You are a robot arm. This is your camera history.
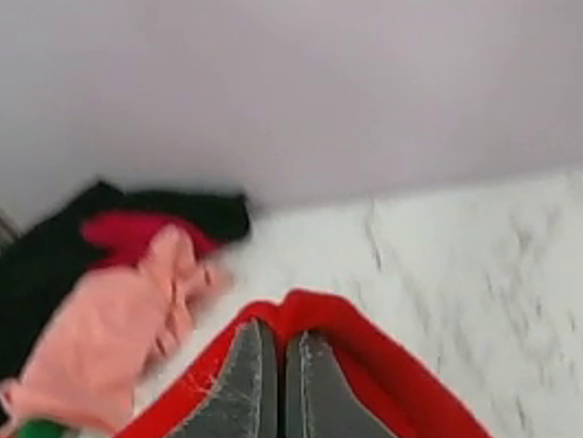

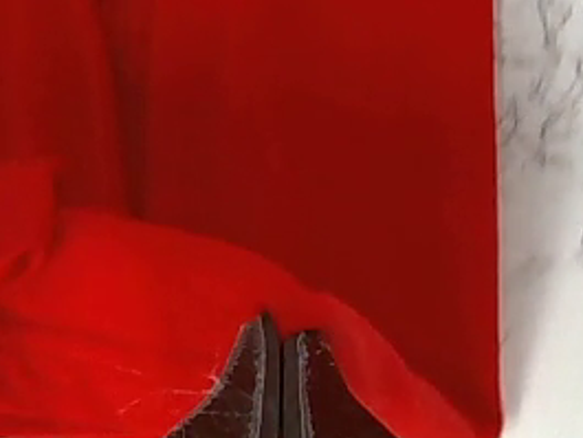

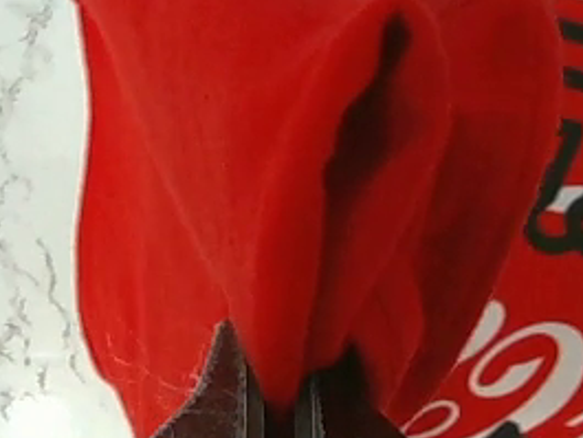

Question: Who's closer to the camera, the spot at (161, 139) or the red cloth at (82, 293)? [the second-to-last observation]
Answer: the red cloth at (82, 293)

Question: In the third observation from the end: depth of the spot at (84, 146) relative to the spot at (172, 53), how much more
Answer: 6 inches

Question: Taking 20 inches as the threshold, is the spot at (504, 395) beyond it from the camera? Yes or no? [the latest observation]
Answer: no

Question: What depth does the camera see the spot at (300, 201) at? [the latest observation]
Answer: 5 inches

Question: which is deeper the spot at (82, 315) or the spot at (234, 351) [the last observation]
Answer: the spot at (82, 315)

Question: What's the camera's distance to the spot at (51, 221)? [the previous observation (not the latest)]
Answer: 8 inches

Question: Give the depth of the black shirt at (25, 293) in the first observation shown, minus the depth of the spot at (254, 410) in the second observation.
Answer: 35 inches

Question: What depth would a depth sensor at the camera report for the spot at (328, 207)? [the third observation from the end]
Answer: 38 inches

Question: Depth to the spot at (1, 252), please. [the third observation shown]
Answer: 16 inches

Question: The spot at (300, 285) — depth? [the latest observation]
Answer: 5 inches

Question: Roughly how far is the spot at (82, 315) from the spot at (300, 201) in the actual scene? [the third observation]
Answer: 11 inches

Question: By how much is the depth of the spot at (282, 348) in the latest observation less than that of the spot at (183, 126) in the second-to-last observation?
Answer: 6 inches

